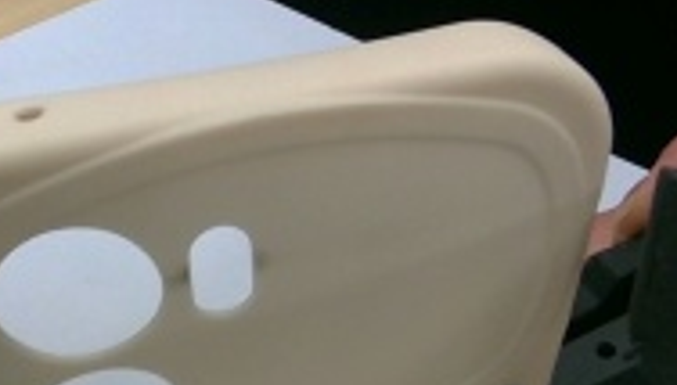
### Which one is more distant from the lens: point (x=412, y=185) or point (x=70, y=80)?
point (x=70, y=80)

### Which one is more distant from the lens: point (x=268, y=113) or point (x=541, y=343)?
point (x=541, y=343)

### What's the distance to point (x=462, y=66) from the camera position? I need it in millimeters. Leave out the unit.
93

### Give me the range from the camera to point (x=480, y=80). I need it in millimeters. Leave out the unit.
93

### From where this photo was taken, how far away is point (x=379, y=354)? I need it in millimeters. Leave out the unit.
110

